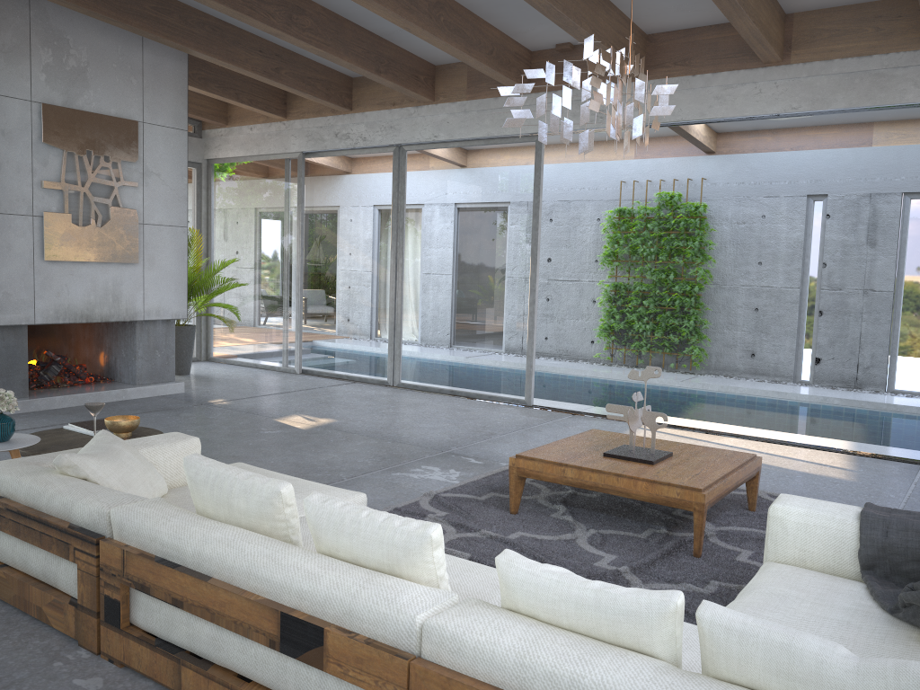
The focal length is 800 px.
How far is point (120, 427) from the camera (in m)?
4.146
